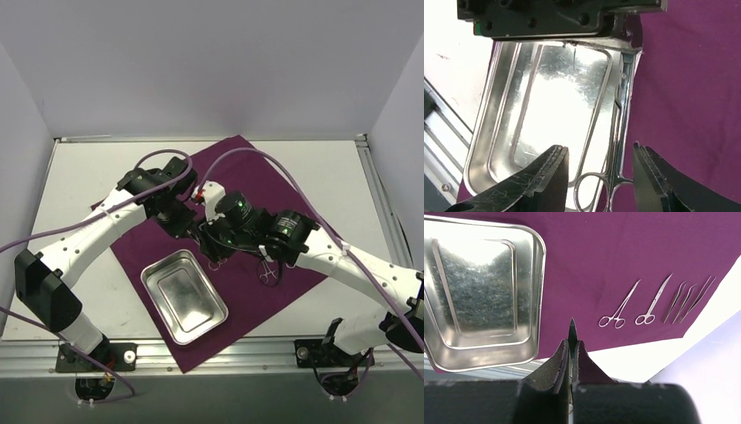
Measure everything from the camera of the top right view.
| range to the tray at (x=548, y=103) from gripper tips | 0.24 m |
